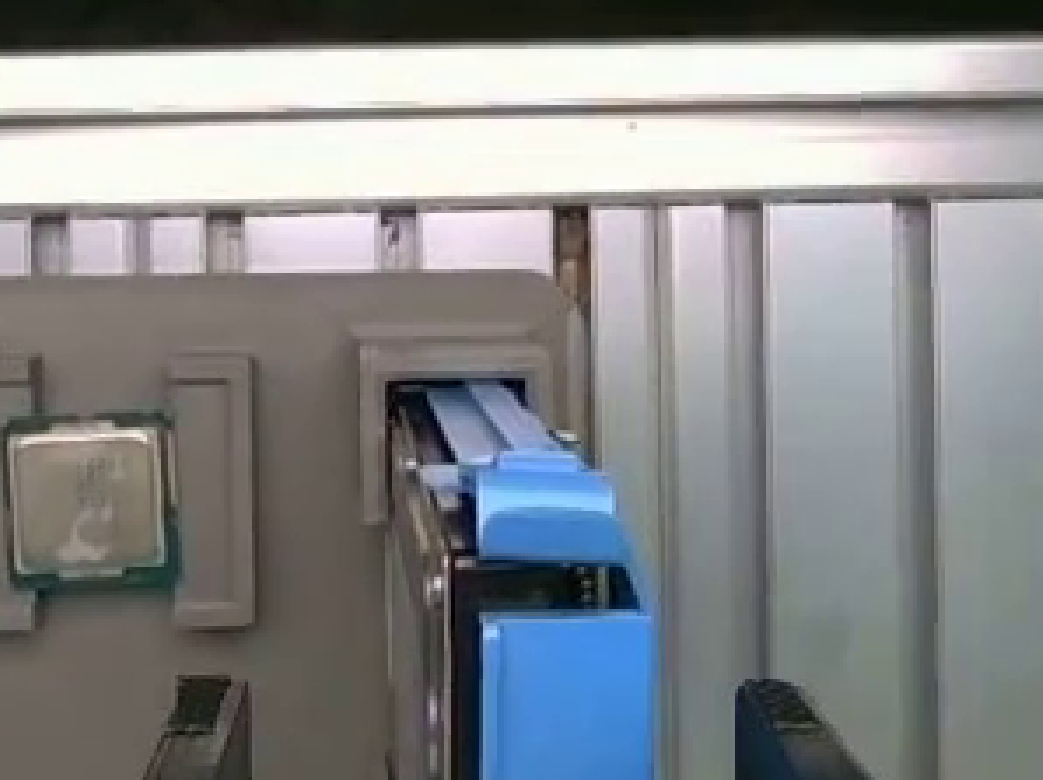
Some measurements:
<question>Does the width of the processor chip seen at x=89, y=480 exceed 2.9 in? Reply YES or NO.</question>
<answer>NO.</answer>
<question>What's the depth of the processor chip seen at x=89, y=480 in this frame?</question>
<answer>29.5 cm.</answer>
